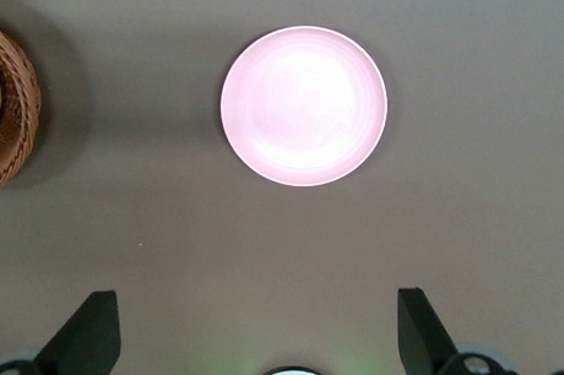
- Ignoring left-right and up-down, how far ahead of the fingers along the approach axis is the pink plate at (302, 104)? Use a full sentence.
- Projected onto the approach axis, the distance from the fingertips to the pink plate at (302, 104) comes to 0.412 m.
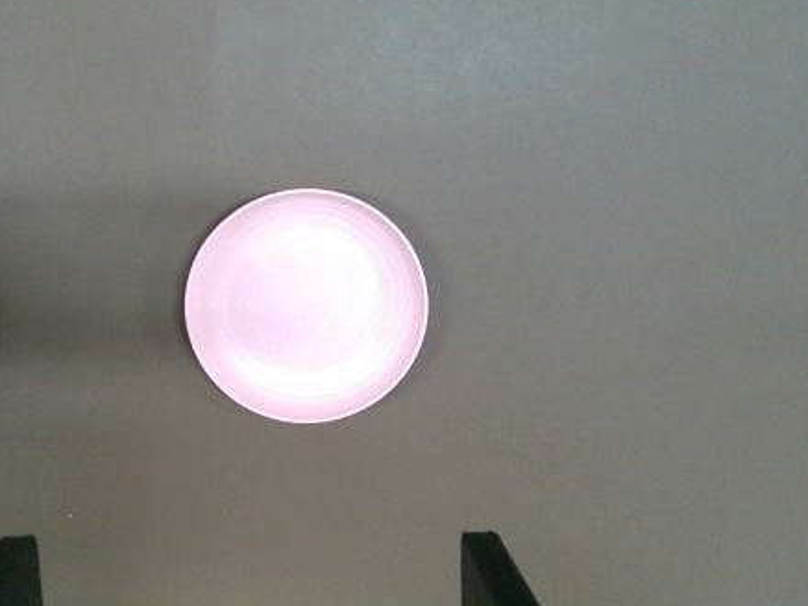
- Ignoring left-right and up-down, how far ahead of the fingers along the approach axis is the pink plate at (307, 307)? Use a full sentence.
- Projected onto the approach axis, the distance from the fingertips to the pink plate at (307, 307) comes to 0.426 m.
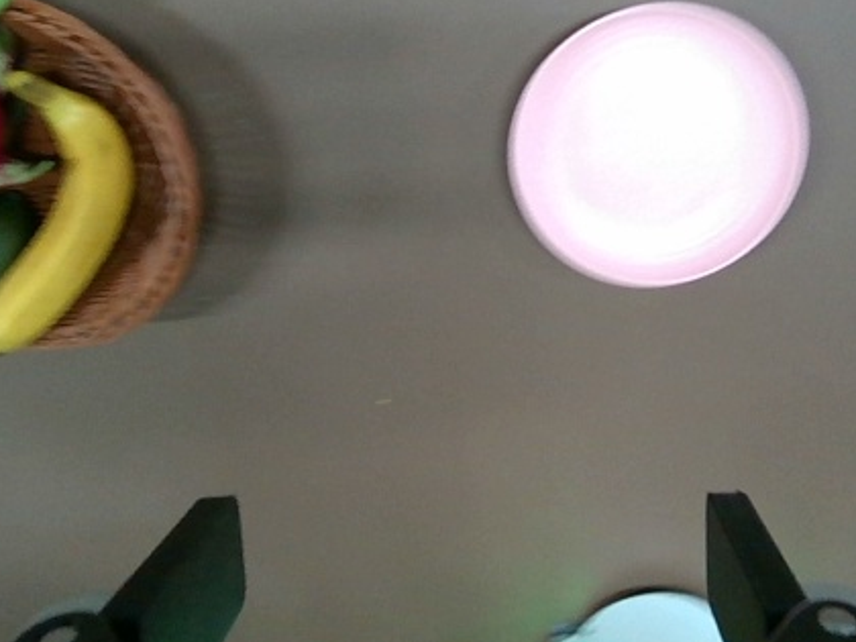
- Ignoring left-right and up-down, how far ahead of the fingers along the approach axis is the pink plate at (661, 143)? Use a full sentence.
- Projected onto the approach axis, the distance from the fingertips to the pink plate at (661, 143) comes to 0.384 m.
